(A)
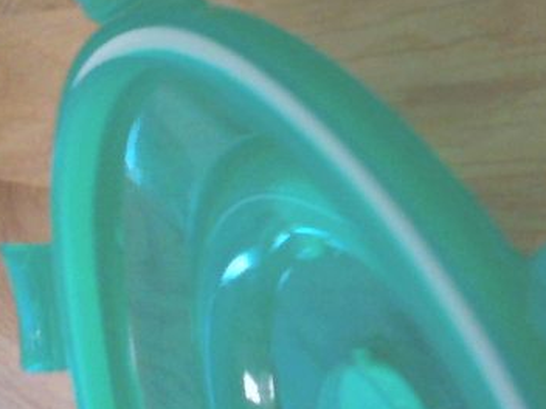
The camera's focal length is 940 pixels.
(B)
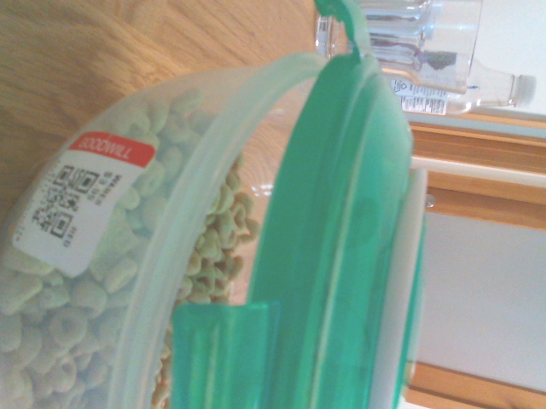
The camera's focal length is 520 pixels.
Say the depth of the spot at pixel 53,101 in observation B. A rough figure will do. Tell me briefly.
Maybe 0.18 m.
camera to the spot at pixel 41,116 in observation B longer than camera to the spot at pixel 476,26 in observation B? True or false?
false
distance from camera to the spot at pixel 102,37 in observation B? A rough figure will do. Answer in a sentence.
It's about 0.20 m away.
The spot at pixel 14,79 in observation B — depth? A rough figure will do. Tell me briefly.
0.17 m, roughly.
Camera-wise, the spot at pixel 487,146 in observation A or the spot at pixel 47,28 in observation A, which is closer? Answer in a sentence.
The spot at pixel 487,146 in observation A is nearer.
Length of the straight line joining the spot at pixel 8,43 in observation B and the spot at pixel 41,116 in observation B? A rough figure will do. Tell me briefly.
0.03 m
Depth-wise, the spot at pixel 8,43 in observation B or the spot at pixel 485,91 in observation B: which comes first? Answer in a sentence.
The spot at pixel 8,43 in observation B is the nearer one.
